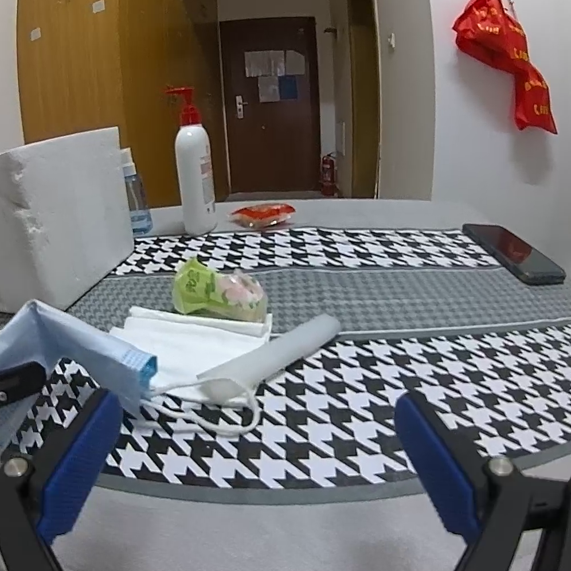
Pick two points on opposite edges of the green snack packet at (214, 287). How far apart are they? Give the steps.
Physical size: about 7.5 cm
Endpoints: (172, 283), (265, 294)
Apparent size = sqrt((265 - 172)^2 + (294 - 283)^2) = 94 px
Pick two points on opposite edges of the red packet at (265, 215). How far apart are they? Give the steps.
Physical size: about 9.2 cm
Endpoints: (232, 221), (295, 210)
Apparent size = sqrt((295 - 232)^2 + (221 - 210)^2) = 64 px
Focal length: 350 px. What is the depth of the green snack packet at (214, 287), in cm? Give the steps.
Depth = focal length * physical size / apparent size = 350 * 7.5 / 94 = 27.9 cm
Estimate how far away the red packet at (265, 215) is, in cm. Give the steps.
Depth = focal length * physical size / apparent size = 350 * 9.2 / 64 = 50.3 cm
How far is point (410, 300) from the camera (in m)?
0.288
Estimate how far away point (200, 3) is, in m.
2.270
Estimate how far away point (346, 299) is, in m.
0.296
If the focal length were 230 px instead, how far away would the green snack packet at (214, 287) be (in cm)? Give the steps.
Depth = focal length * physical size / apparent size = 230 * 7.5 / 94 = 18.4 cm
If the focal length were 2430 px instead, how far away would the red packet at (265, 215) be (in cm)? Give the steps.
Depth = focal length * physical size / apparent size = 2430 * 9.2 / 64 = 349.3 cm
